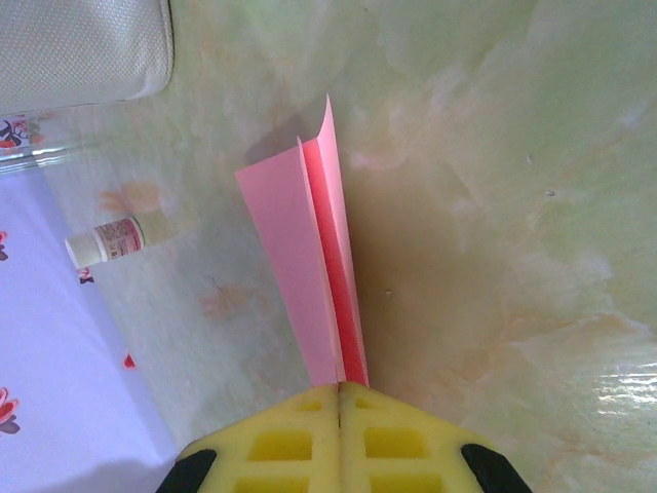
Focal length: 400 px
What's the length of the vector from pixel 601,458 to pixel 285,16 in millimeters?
~147 millimeters.
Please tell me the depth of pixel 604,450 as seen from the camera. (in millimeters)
~95 millimeters.
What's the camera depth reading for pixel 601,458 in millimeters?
~96 millimeters.
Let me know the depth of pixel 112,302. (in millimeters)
~582 millimeters.
